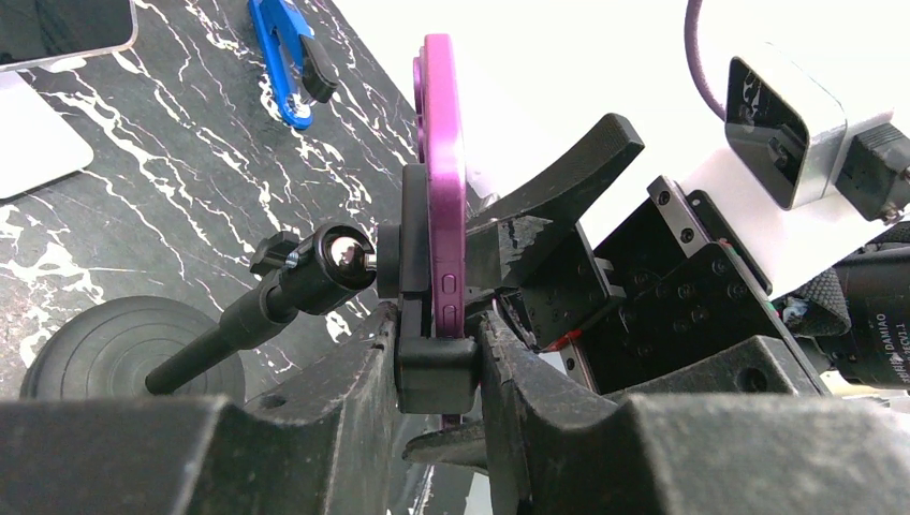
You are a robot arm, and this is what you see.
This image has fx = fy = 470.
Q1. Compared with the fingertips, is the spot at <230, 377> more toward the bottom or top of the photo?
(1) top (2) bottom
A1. (2) bottom

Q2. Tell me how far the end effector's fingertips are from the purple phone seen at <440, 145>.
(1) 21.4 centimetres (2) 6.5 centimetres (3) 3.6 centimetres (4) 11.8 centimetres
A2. (2) 6.5 centimetres

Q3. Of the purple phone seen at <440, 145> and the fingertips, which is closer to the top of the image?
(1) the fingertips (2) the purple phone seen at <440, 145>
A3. (2) the purple phone seen at <440, 145>

